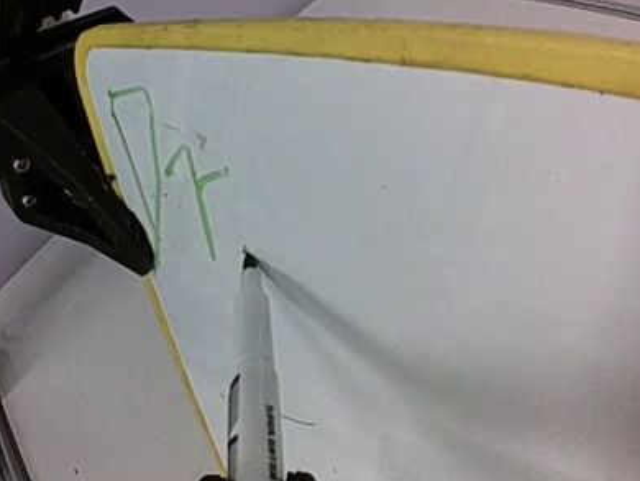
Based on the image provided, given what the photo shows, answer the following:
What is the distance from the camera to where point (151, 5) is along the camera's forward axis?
0.649m

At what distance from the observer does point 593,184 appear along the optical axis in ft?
0.235

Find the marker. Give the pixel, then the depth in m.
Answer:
(253,375), 0.108 m

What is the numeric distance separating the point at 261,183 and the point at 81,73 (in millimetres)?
79

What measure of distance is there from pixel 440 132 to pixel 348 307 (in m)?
0.051

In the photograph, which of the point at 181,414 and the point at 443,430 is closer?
the point at 443,430

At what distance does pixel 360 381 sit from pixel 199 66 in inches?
3.24

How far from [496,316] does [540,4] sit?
58.7 cm

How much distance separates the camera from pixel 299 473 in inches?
3.56

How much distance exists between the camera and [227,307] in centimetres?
16.6

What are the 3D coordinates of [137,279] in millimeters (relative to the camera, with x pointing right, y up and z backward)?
(-181, -40, -539)

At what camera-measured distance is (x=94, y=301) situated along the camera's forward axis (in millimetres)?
545

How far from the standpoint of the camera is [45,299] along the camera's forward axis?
58.3 centimetres

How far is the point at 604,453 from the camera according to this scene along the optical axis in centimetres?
9.1

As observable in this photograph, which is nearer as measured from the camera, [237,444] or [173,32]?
[237,444]

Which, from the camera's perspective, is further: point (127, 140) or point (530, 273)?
point (127, 140)

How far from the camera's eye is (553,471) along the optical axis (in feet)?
0.334

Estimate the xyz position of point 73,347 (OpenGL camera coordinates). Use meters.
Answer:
(-0.242, -0.108, -0.515)
